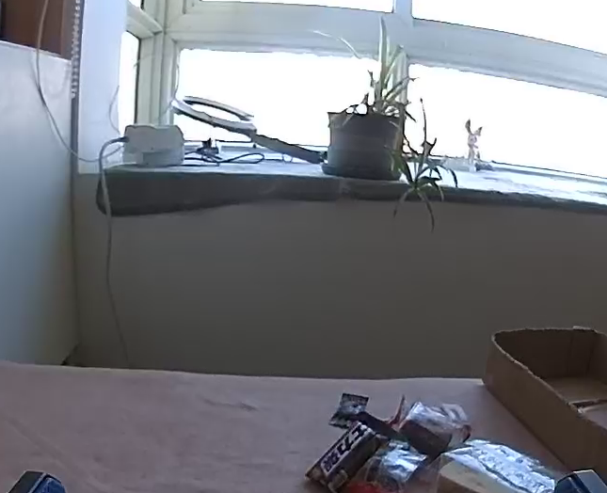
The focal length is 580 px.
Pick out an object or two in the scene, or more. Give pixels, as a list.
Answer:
- large clear-wrapped cake pack (496, 491)

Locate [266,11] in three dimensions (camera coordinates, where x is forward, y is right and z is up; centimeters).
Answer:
(160.1, -10.7, 68.9)

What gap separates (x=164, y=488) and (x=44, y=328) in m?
0.514

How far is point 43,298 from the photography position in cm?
83.6

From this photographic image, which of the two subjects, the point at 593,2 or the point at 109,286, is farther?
the point at 593,2

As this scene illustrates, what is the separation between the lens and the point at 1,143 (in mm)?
656

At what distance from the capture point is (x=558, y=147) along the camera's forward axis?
1.766 metres

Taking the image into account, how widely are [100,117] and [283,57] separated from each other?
2.496 ft

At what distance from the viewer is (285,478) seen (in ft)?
1.463

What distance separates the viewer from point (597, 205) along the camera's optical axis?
1.014 metres

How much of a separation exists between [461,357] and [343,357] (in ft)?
0.745

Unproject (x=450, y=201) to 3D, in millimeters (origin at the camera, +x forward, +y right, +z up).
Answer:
(997, 257, 81)

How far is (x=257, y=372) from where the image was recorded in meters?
1.035

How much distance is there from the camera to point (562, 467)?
455mm

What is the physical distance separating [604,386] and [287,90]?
1.290m

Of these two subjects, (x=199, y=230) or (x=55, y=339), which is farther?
(x=199, y=230)

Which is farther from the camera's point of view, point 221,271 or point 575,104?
point 575,104

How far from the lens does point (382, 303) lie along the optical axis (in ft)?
3.362
